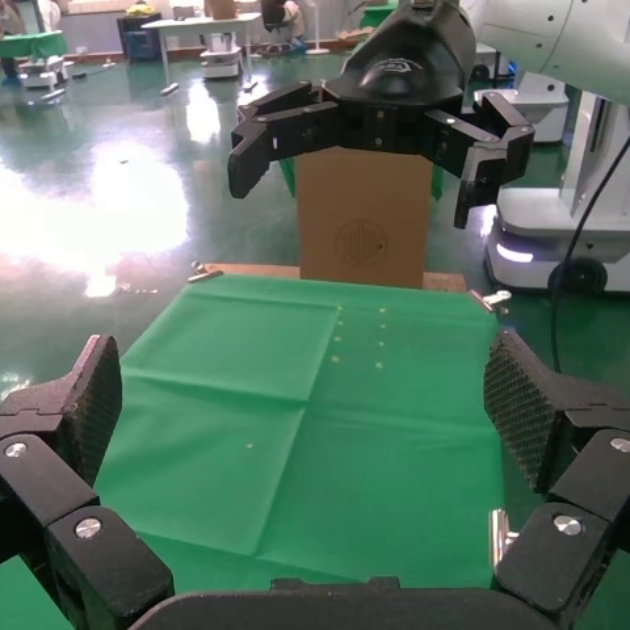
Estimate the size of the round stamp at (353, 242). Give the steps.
Physical span ≈ 13.2 cm
Edges: (335, 242), (387, 242)
Span in the image = 387 - 335 = 52 px
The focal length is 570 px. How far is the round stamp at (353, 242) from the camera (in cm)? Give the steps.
Distance from the camera = focal length × physical span / span in the image = 570 × 13.2 / 52 = 144.7 cm
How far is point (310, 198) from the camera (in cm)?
141.2
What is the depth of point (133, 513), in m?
0.619
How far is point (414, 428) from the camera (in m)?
0.728
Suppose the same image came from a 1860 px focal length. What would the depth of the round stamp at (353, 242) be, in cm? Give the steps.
Distance from the camera = focal length × physical span / span in the image = 1860 × 13.2 / 52 = 472.2 cm
